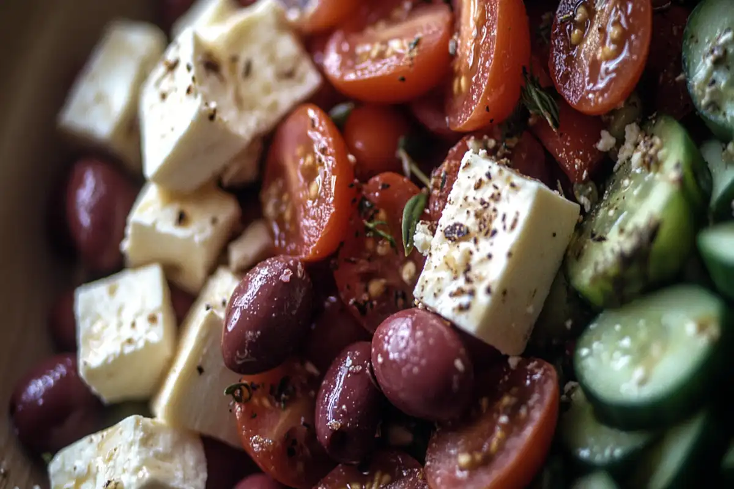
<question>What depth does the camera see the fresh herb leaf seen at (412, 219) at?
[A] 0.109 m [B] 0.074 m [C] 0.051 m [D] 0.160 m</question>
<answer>[D] 0.160 m</answer>
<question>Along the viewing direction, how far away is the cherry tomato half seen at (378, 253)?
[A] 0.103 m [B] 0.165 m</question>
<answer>[B] 0.165 m</answer>
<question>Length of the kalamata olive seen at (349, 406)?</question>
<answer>0.018 m.</answer>
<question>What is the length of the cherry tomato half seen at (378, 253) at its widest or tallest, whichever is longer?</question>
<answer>0.027 m.</answer>
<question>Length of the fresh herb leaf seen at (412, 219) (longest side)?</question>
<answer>0.011 m.</answer>
